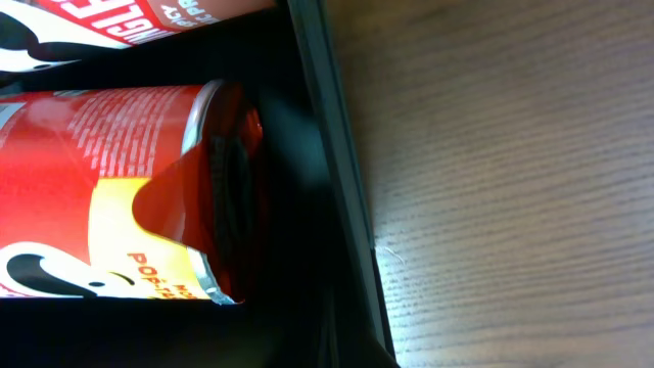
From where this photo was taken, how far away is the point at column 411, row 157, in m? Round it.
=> 0.14 meters
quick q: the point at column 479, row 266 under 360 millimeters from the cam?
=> Yep
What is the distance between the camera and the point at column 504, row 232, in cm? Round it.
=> 15 centimeters
